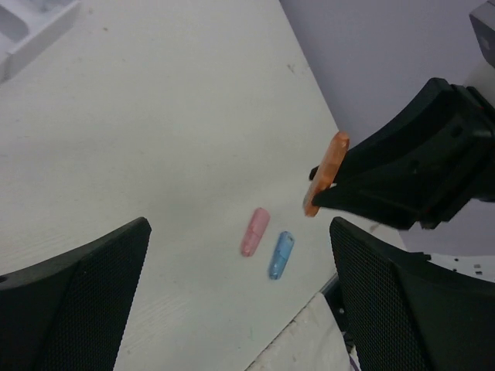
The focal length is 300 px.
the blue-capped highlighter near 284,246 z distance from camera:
48.9 cm
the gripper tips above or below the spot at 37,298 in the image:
above
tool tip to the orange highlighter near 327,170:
12.7 cm
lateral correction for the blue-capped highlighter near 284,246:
right
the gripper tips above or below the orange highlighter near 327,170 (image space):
below
